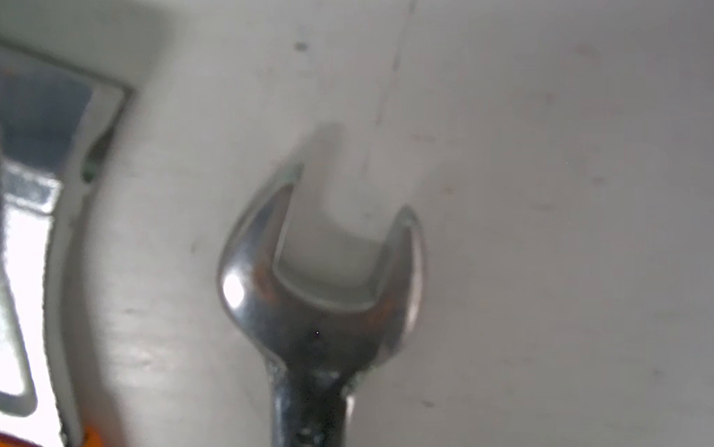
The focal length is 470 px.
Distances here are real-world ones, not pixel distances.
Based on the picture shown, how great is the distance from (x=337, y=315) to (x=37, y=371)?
0.150 feet

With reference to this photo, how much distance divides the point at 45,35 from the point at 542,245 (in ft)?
0.247

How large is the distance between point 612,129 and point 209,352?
6.7 centimetres

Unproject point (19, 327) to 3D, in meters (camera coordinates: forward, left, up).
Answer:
(0.059, 0.048, -0.014)

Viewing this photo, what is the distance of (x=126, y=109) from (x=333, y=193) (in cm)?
3.1

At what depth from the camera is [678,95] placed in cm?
7.4

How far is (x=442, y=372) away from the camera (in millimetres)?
80

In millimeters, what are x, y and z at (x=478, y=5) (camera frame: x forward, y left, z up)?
(67, -15, 25)

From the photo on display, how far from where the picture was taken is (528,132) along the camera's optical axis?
0.072 metres

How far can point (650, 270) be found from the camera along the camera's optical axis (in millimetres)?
79

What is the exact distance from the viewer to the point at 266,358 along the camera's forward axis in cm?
7.0

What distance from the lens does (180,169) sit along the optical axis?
6.6 centimetres

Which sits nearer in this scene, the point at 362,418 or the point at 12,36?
the point at 12,36

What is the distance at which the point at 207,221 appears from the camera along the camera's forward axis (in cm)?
6.8

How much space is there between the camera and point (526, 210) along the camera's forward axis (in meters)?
0.074

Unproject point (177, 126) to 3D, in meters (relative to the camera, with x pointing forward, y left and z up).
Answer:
(0.064, 0.025, 0.012)

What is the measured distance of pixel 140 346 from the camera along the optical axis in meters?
0.072

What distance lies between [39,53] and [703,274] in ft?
0.334

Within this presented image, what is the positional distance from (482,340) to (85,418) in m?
0.070
